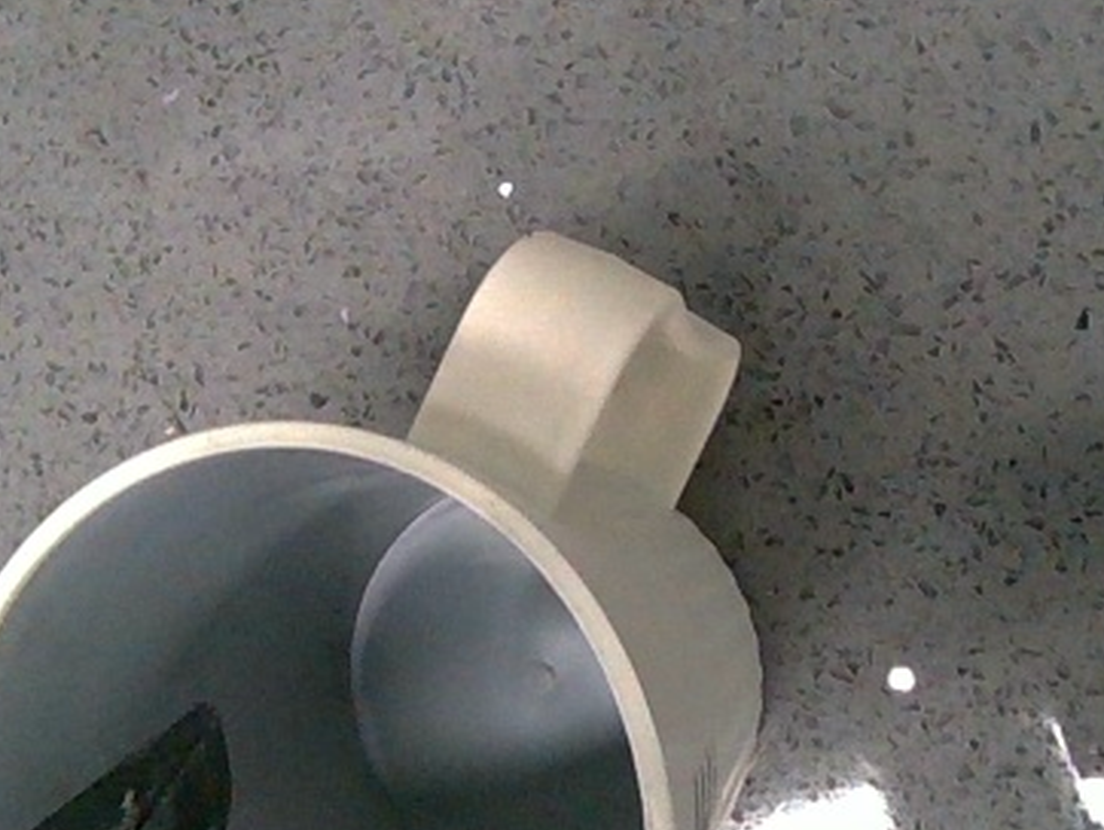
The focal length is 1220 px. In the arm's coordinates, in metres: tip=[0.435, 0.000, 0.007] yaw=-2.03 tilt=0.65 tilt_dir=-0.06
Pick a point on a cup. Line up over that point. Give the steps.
Cup: at (462, 633)
Going straight down, the gripper lands at: (827, 641)
Offset right in the picture ≈ -0.064 m
Offset up in the picture ≈ -0.002 m
Picture right, in the arm's axes = (cos(yaw), sin(yaw)) = (cos(-2.03), sin(-2.03)) = (-0.443, -0.896)
Picture up, in the arm's axes = (-sin(yaw), cos(yaw)) = (0.896, -0.443)
Move = offset right · picture right + offset up · picture up = -0.064 · (-0.443, -0.896) + (-0.002) · (0.896, -0.443) = (0.027, 0.058) m
Goal = tip + move = (0.435, 0.000) + (0.027, 0.058) = (0.462, 0.058) m
Distance to move = √(0.027² + 0.058²) = 0.064 m
Lined up before the move (within 0.02 m)? 0.064 ≥ 0.02, so no
